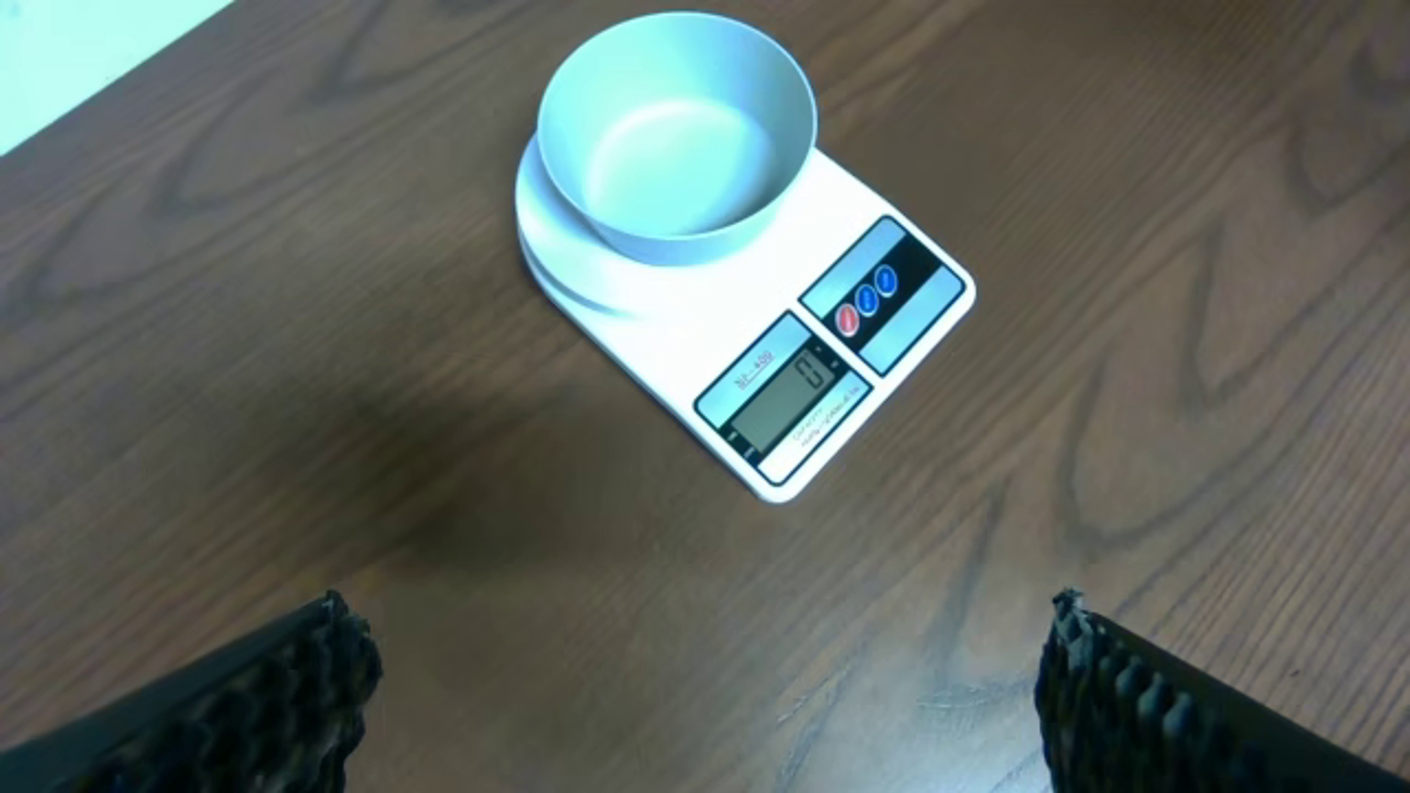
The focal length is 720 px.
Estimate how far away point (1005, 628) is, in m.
0.313
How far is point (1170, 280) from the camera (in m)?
0.368
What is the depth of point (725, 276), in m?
0.343
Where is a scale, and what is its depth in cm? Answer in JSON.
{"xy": [710, 331], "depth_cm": 33.9}
